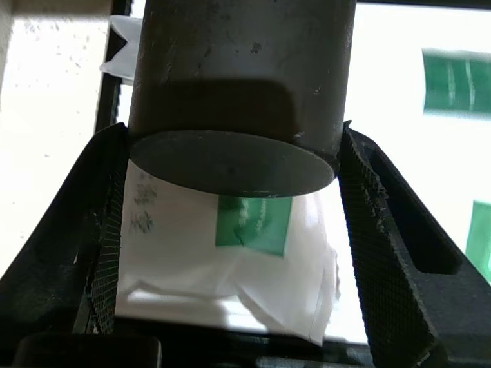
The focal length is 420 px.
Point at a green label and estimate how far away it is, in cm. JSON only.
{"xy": [253, 218], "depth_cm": 16.5}
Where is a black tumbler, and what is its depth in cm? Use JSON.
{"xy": [236, 117], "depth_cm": 9.4}
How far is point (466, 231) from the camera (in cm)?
16.2
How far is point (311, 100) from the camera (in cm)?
10.0
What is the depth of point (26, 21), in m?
0.27
